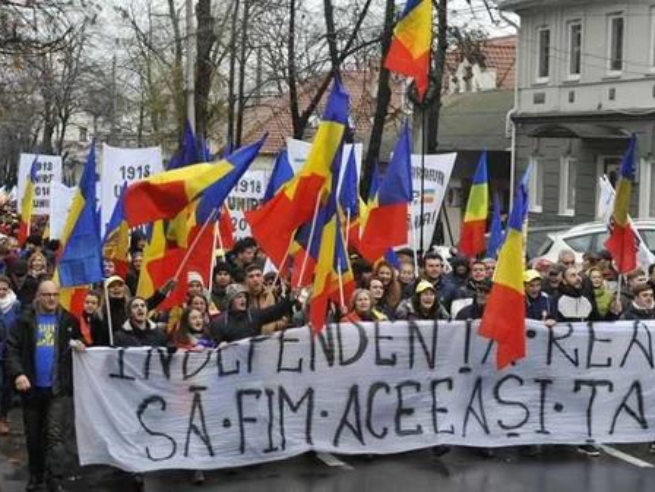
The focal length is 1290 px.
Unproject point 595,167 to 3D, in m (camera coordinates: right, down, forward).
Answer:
(6.42, -1.87, 30.65)

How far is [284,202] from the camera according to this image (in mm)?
9908

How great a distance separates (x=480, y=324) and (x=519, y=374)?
65cm

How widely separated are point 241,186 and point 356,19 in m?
7.56

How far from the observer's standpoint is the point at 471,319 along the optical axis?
1012 centimetres

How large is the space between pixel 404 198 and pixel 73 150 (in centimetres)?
6238

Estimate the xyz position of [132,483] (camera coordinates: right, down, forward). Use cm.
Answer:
(-141, 171, 930)

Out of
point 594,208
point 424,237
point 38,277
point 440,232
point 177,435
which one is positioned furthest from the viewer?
point 594,208

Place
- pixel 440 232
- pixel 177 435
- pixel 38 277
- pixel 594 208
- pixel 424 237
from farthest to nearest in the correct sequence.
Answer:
pixel 594 208
pixel 440 232
pixel 424 237
pixel 38 277
pixel 177 435

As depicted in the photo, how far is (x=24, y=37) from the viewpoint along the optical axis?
13.9 metres

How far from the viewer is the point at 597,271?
1211cm

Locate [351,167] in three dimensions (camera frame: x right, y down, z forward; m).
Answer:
(0.25, -0.80, 13.15)

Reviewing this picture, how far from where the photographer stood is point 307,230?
10303 mm

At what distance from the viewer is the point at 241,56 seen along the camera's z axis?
105 feet

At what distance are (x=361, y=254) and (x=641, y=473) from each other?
148 inches

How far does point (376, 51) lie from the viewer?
24.8 m

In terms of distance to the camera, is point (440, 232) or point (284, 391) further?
point (440, 232)

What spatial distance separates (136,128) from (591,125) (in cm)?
3182

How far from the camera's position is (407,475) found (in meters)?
9.50

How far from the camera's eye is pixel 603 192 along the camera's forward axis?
1910 cm

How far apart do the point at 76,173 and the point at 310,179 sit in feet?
188

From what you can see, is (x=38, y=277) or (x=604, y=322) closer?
(x=604, y=322)
